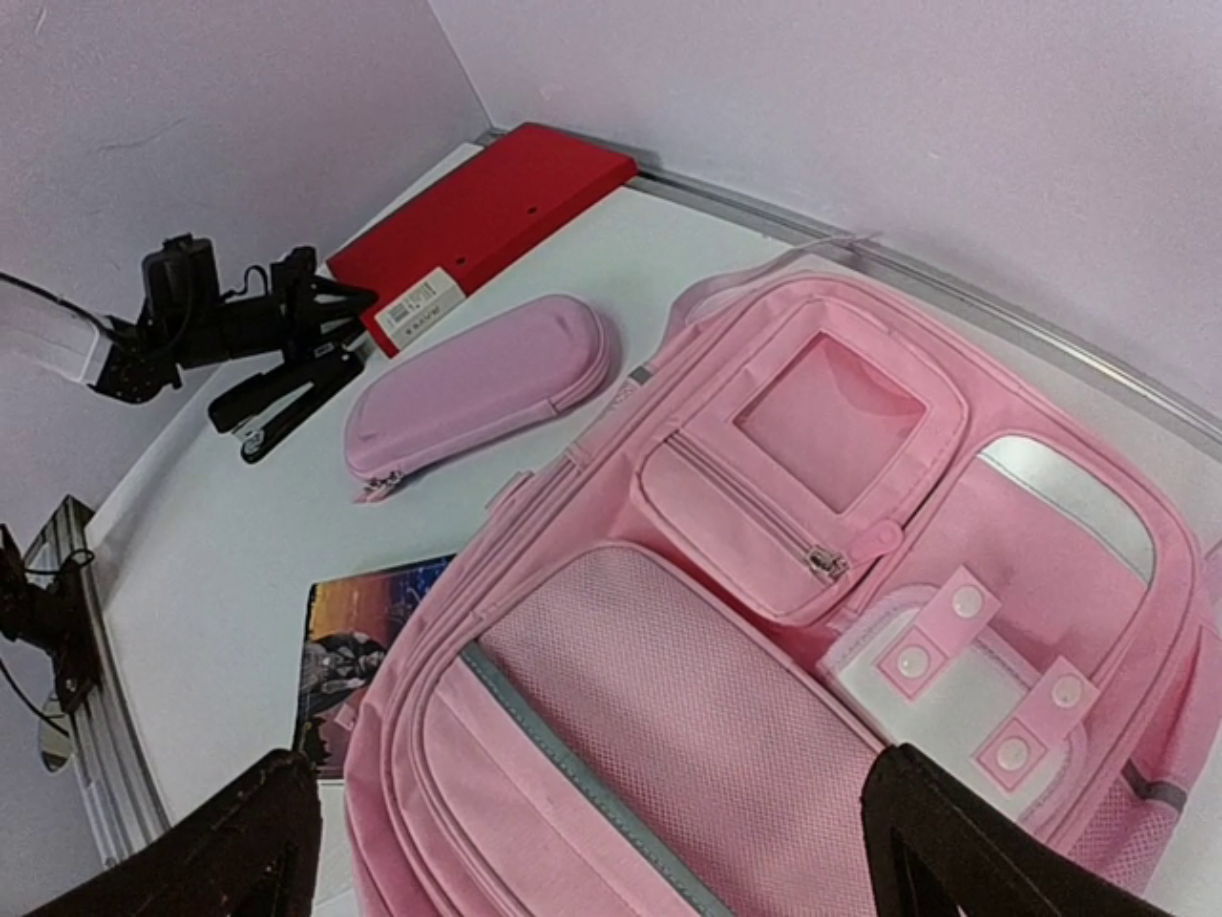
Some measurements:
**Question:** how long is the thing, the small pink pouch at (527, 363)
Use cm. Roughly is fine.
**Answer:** 22

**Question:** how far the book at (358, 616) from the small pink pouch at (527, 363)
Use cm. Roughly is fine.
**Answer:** 22

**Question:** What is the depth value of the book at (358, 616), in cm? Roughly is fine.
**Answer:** 42

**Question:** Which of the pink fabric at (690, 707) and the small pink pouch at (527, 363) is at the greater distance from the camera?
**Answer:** small pink pouch

